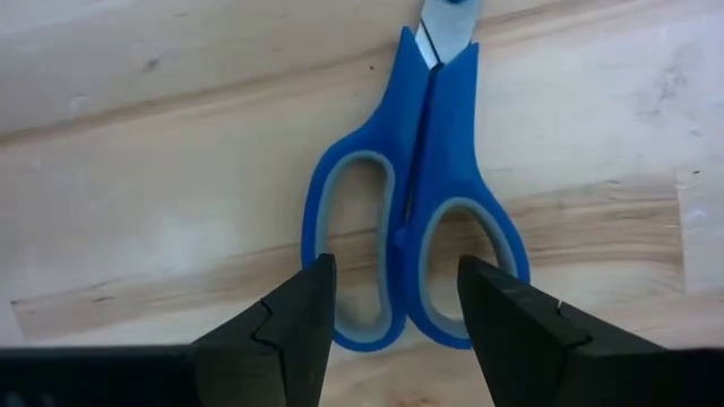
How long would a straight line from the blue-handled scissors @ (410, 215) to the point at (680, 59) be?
approx 0.096 meters
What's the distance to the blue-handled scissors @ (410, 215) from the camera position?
0.112 meters, roughly.
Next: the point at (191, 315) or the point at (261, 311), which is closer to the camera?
The point at (261, 311) is closer to the camera.
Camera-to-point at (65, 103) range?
Roughly 0.119 meters from the viewpoint.
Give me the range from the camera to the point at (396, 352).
About 0.130 meters from the camera.
